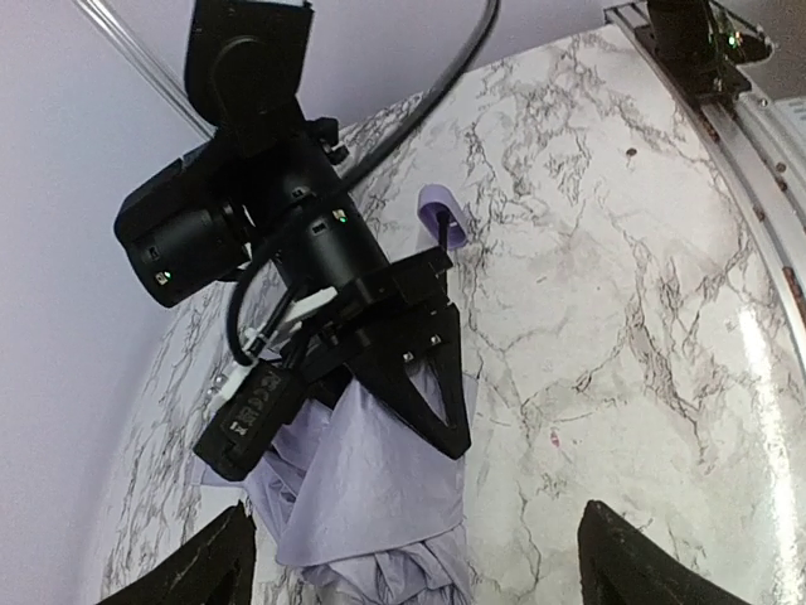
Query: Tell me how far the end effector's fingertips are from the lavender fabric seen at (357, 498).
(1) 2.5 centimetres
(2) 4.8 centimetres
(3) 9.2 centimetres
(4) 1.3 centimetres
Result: (3)
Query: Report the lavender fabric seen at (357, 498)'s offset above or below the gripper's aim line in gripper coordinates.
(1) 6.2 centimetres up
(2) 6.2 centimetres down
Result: (2)
